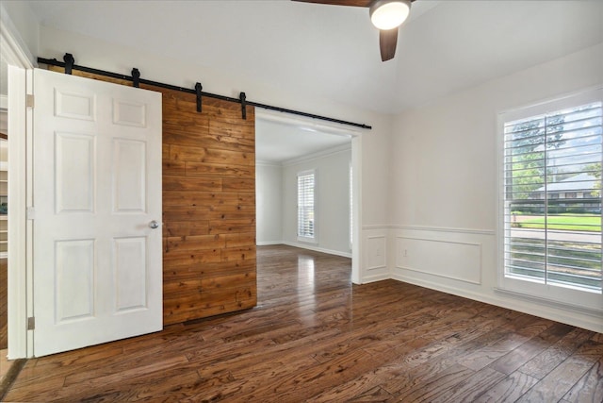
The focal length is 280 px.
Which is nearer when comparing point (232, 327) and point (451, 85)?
point (232, 327)

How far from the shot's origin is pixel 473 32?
2.81 meters

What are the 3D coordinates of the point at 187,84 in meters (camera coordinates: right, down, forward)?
(-1.15, -1.18, 2.87)

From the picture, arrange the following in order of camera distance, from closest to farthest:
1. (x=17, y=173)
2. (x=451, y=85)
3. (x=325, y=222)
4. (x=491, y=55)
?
(x=17, y=173), (x=491, y=55), (x=451, y=85), (x=325, y=222)

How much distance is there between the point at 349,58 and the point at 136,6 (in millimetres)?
2116

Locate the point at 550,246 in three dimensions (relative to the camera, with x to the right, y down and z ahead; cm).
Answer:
(244, 44, 277)

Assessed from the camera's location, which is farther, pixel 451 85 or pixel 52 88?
pixel 451 85

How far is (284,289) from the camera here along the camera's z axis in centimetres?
390

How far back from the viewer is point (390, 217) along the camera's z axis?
4.51 m

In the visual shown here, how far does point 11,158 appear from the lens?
204cm

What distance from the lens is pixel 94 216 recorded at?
229cm

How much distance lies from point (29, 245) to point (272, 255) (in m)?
4.90

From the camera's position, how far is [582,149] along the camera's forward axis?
2578mm

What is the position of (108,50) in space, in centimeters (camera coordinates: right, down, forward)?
(-171, -133, 251)

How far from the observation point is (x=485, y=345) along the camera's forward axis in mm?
2293

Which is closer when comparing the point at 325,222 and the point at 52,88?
the point at 52,88

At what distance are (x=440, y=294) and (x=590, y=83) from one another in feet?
8.74

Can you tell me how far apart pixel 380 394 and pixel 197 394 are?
3.60 feet

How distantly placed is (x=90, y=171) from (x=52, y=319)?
1.16 meters

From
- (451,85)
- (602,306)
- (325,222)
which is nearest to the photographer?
(602,306)

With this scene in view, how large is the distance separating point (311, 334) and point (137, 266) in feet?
5.35

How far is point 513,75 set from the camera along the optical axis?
3.13 m

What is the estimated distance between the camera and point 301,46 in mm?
3002
